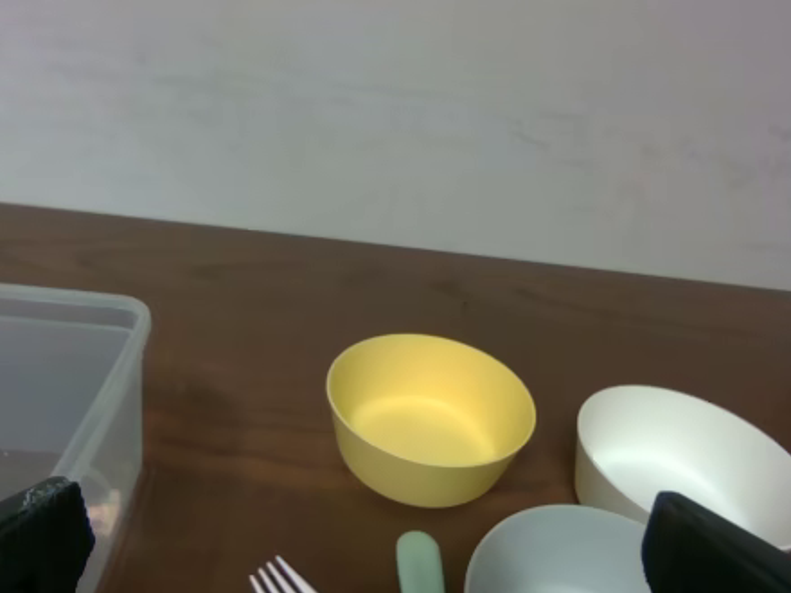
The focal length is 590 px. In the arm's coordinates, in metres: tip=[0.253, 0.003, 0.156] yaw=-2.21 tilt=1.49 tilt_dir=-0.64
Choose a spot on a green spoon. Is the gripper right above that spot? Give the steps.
Green spoon: at (417, 548)
Spot straight below the gripper: below the picture
Error right in the picture ≈ 0.038 m
Error up in the picture ≈ 0.133 m
Picture right, in the arm's axes = (cos(yaw), sin(yaw)) = (cos(-2.21), sin(-2.21)) = (-0.597, -0.803)
Picture up, in the arm's axes = (-sin(yaw), cos(yaw)) = (0.803, -0.597)
Move = error right × picture right + error up × picture up = 0.038 × (-0.597, -0.803) + 0.133 × (0.803, -0.597) = (0.084, -0.110) m
Target = tip + move = (0.253, 0.003) + (0.084, -0.110) = (0.337, -0.107) m
Distance to move = √(0.084² + (-0.110)²) = 0.138 m
Lined up (within 0.02 m)? 0.138 ≥ 0.02, so no
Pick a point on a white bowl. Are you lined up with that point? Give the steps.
White bowl: at (664, 441)
Spot straight below the gripper: below the picture
Error right in the picture ≈ 0.199 m
Error up in the picture ≈ 0.217 m
Picture right, in the arm's axes = (cos(yaw), sin(yaw)) = (cos(-2.21), sin(-2.21)) = (-0.597, -0.803)
Picture up, in the arm's axes = (-sin(yaw), cos(yaw)) = (0.803, -0.597)
Move = error right × picture right + error up × picture up = 0.199 × (-0.597, -0.803) + 0.217 × (0.803, -0.597) = (0.055, -0.289) m
Target = tip + move = (0.253, 0.003) + (0.055, -0.289) = (0.308, -0.286) m
Distance to move = √(0.055² + (-0.289)²) = 0.294 m
Lined up (within 0.02 m)? 0.294 ≥ 0.02, so no
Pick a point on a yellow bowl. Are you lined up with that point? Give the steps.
Yellow bowl: at (432, 407)
Spot straight below the gripper: below the picture
Error right in the picture ≈ 0.056 m
Error up in the picture ≈ 0.248 m
Picture right, in the arm's axes = (cos(yaw), sin(yaw)) = (cos(-2.21), sin(-2.21)) = (-0.597, -0.803)
Picture up, in the arm's axes = (-sin(yaw), cos(yaw)) = (0.803, -0.597)
Move = error right × picture right + error up × picture up = 0.056 × (-0.597, -0.803) + 0.248 × (0.803, -0.597) = (0.166, -0.193) m
Target = tip + move = (0.253, 0.003) + (0.166, -0.193) = (0.419, -0.190) m
Distance to move = √(0.166² + (-0.193)²) = 0.255 m
Lined up (within 0.02 m)? 0.255 ≥ 0.02, so no
